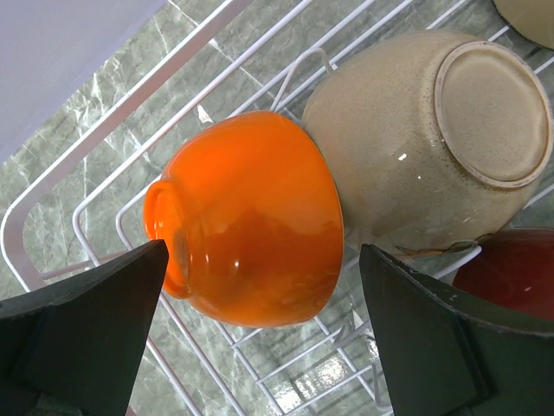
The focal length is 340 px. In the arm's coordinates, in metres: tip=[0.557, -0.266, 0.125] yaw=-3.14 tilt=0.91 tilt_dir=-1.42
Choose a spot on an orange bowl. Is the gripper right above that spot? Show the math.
Orange bowl: pixel (260, 217)
Spot straight below the gripper: (262, 250)
Offset right in the image ≈ 0.002 m
Offset up in the image ≈ 0.015 m
Image right, in the arm's axes = (cos(yaw), sin(yaw)) = (cos(-3.14), sin(-3.14)) = (-1.000, -0.002)
Image up, in the arm's axes = (-sin(yaw), cos(yaw)) = (0.002, -1.000)
Move = offset right × image right + offset up × image up = 0.002 × (-1.000, -0.002) + 0.015 × (0.002, -1.000) = (-0.002, -0.015) m
New position = tip + move = (0.557, -0.266) + (-0.002, -0.015) = (0.555, -0.281) m
Distance to move = √((-0.002)² + (-0.015)²) = 0.015 m
Lined up (within 0.02 m)? 0.015 < 0.02, so yes
